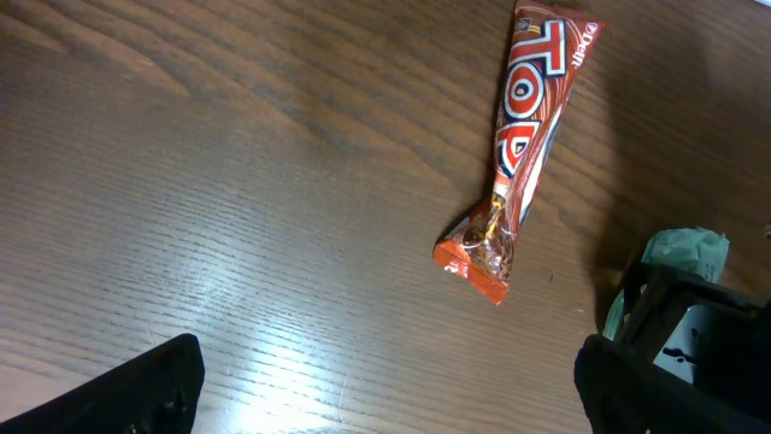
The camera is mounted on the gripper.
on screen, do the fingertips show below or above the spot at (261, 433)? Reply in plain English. In the shot, the fingertips are above the spot at (261, 433).
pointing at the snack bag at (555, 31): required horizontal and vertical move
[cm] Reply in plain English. Aiming the tool tip at the snack bag without moving forward requires 9.3 centimetres to the right and 7.0 centimetres up.
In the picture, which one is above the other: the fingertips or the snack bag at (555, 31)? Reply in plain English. The snack bag at (555, 31) appears above the fingertips in the picture.
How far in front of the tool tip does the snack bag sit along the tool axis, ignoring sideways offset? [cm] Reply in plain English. The axial distance from the jaws to the snack bag is 16.7 centimetres.
